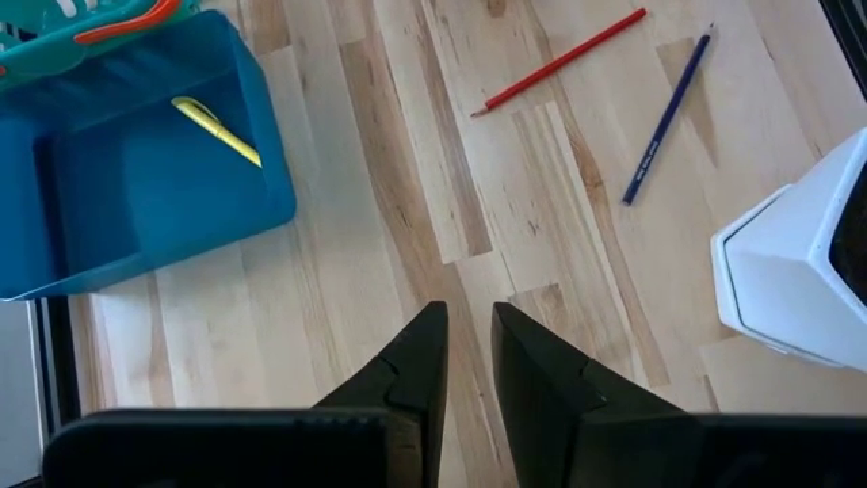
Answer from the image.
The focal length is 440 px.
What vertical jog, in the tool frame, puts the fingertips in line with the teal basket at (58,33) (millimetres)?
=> up 97 millimetres
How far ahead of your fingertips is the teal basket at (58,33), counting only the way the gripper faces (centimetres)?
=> 28.2 centimetres
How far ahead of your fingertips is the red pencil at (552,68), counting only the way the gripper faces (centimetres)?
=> 32.5 centimetres
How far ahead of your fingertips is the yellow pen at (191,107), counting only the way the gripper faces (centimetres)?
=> 34.6 centimetres
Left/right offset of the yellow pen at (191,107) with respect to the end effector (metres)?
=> left 0.249 metres
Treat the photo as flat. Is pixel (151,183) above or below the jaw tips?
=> above
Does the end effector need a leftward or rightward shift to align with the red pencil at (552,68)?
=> right
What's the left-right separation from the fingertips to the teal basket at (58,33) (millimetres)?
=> left 308 millimetres
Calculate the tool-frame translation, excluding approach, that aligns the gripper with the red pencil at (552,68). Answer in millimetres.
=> right 92 millimetres and up 73 millimetres
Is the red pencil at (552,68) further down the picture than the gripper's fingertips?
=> no
